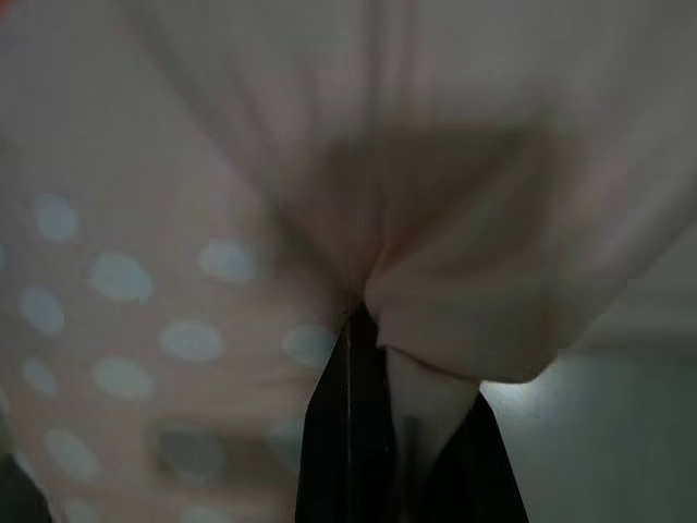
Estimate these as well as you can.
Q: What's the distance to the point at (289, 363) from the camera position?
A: 0.103 m
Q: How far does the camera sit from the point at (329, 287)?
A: 0.097 m
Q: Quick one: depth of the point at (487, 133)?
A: 0.077 m
